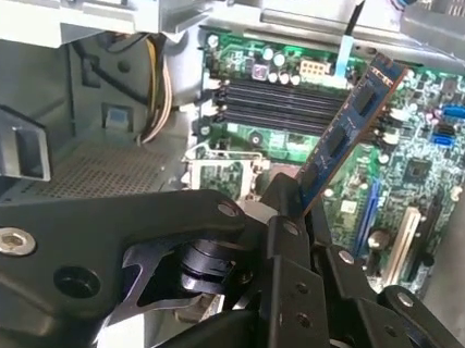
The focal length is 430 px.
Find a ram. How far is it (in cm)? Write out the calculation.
Position in the image: (351, 122)
Endpoints: (300, 199), (392, 61)
Size in pixels = sqrt((392 - 300)**2 + (199 - 61)**2) = 166 px
Actual size ~ 5.2 cm
Distance from the camera = focal length * actual size / size in pixels = 430 * 5.2 / 166 = 13.5 cm
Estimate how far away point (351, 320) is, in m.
0.094
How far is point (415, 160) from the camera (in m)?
0.382
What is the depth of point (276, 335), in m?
0.075
